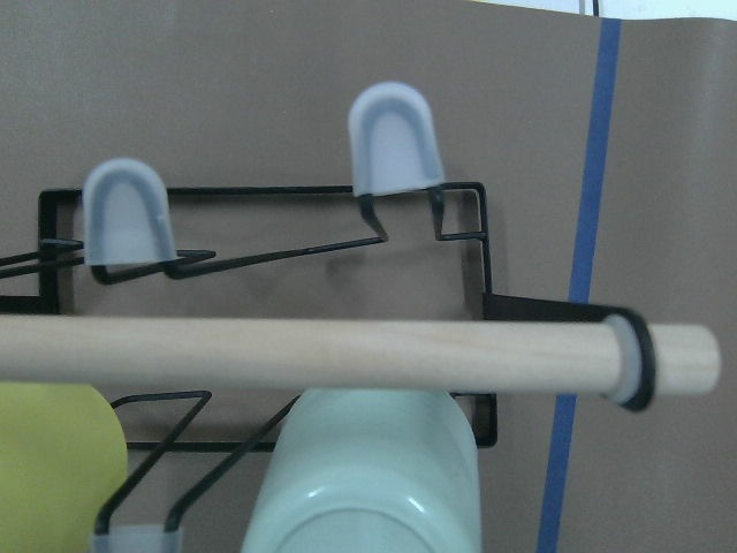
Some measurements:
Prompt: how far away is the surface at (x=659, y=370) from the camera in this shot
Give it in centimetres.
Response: 9.8 cm.

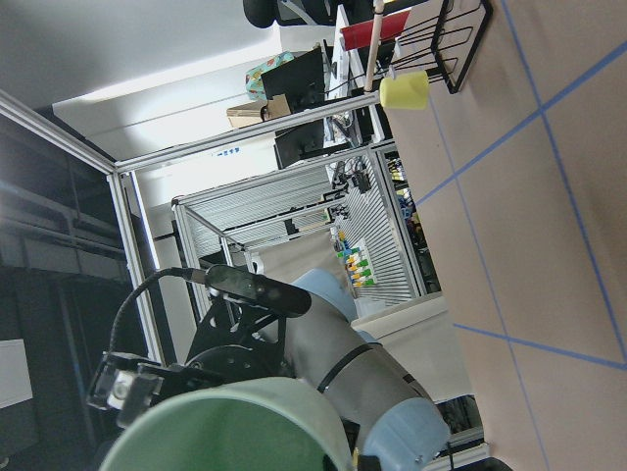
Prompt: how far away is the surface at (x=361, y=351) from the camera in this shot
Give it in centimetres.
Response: 40.5 cm.

